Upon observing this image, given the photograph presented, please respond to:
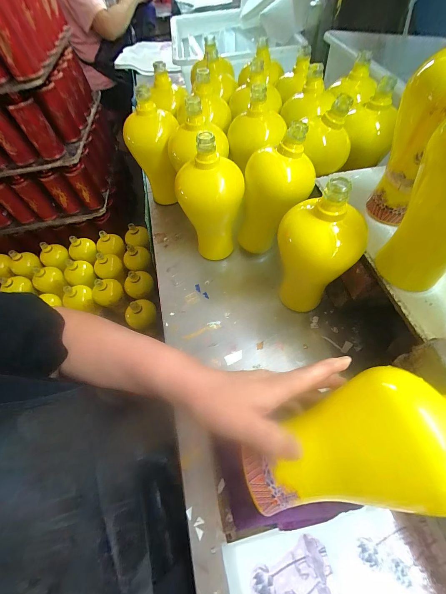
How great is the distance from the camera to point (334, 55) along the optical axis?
0.64m

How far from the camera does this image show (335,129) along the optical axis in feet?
1.30

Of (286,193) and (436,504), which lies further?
(286,193)

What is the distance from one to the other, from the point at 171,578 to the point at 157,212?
603 mm

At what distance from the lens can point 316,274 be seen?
33.9 centimetres

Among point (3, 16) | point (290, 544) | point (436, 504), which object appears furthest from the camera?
point (3, 16)

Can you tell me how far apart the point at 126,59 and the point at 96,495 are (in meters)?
1.33

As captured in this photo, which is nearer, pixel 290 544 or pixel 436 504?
pixel 436 504

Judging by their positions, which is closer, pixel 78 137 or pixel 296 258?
pixel 296 258

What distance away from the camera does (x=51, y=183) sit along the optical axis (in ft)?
3.10

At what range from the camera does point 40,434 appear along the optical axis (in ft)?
0.68

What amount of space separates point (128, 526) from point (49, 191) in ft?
3.73

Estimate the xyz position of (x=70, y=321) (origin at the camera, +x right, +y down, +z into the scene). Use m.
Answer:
(-0.196, 0.031, 0.321)

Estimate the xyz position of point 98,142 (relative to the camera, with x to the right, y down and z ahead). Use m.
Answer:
(-0.569, -0.709, 1.147)

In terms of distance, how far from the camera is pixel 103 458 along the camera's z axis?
23.2cm

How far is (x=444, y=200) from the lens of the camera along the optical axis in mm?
219

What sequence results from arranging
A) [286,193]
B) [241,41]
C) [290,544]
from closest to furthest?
1. [290,544]
2. [286,193]
3. [241,41]

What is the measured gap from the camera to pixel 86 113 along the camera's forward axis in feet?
3.27

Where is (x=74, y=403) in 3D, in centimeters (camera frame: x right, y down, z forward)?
(-14.8, 10.7, 25.0)

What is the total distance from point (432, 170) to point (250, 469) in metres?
0.30

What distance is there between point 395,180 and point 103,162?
1.25 m

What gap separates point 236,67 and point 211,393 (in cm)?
86.8

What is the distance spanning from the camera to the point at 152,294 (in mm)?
953
